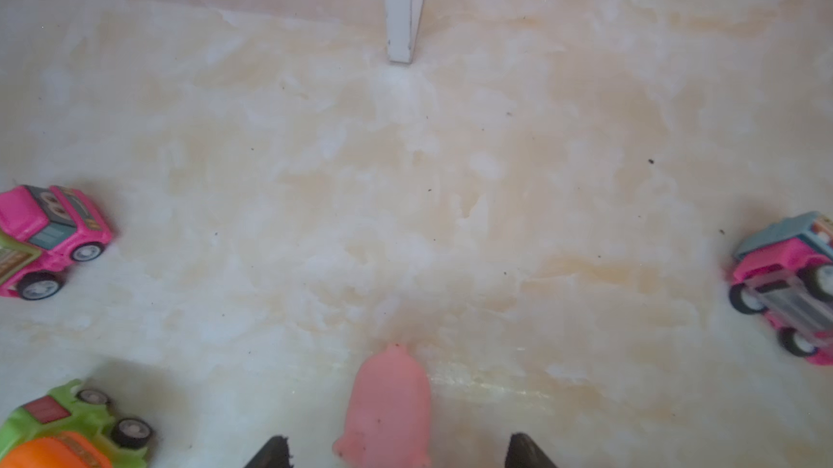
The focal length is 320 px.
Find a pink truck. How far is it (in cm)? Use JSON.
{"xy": [32, 219], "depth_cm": 12.4}
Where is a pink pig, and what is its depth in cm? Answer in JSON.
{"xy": [382, 446], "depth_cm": 10.6}
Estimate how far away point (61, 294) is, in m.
0.145
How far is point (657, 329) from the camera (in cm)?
13.8
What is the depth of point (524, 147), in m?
0.159
